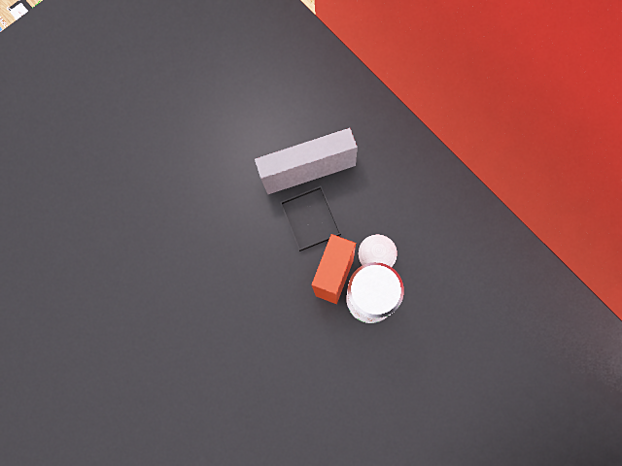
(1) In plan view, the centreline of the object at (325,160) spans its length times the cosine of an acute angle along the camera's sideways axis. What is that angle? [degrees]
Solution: 18°
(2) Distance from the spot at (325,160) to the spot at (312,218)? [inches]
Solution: 4 in
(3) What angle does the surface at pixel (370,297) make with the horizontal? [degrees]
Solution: 0°
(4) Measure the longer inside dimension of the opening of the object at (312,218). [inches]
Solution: 3 in
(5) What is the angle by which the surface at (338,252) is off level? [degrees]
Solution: 0°
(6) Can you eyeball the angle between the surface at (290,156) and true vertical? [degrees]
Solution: 90°
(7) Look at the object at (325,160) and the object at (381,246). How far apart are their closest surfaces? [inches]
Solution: 4 in
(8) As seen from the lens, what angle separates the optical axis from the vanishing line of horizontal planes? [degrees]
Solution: 77°
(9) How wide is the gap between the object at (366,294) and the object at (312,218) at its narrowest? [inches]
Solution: 3 in
